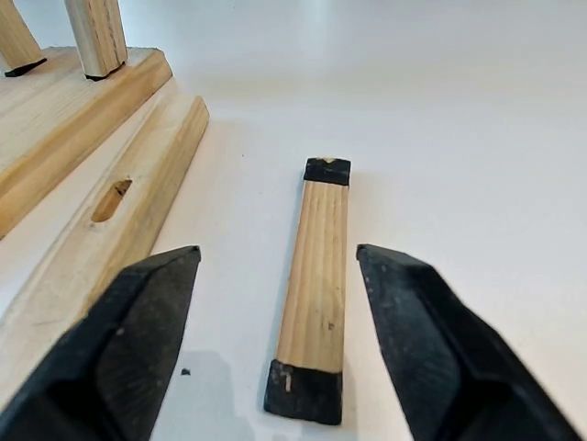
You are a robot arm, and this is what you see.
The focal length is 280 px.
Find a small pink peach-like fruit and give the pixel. not found
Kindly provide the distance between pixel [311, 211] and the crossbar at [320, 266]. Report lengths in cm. 3.3
